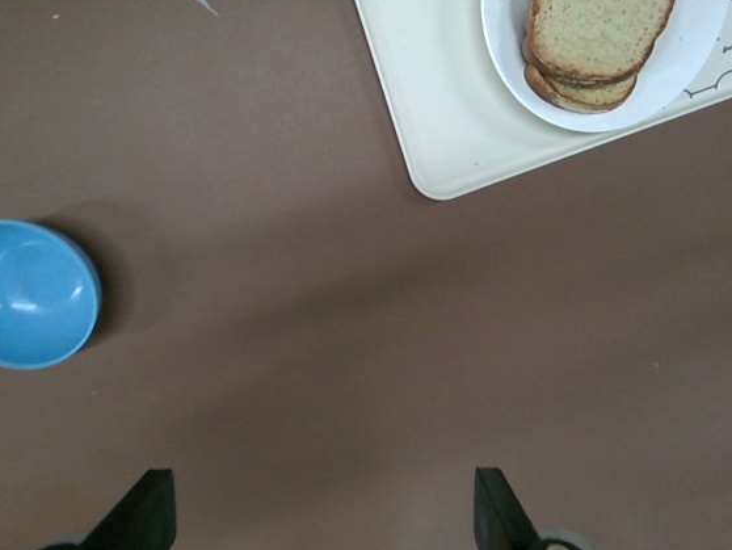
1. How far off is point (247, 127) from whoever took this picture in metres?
0.468m
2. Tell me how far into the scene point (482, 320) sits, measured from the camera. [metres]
0.534m
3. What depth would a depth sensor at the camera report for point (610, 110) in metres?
0.476m
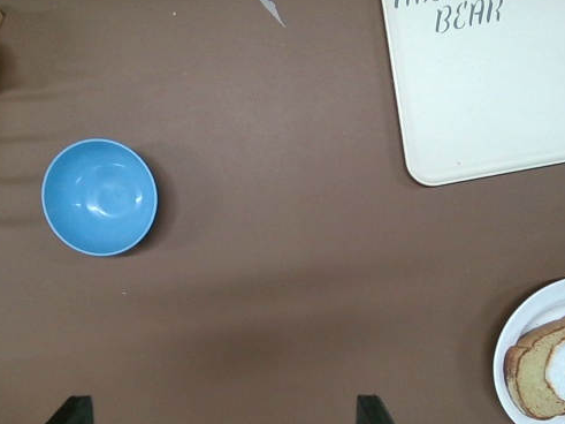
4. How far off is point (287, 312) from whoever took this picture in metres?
0.563m
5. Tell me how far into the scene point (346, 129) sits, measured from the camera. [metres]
0.558m
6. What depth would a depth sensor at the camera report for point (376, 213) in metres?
0.563m
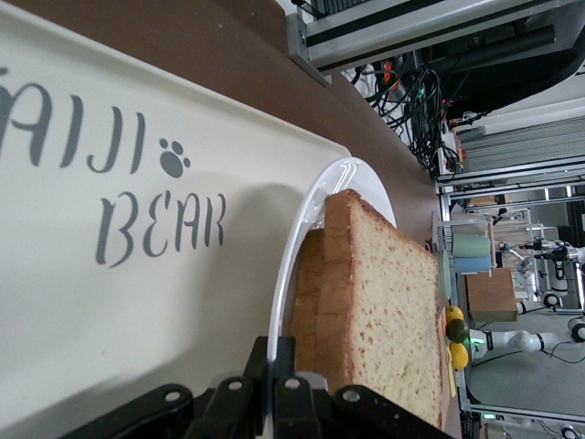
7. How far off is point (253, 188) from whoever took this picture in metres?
0.241m
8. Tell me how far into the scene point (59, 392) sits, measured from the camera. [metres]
0.120m
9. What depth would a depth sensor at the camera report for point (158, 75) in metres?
0.171m
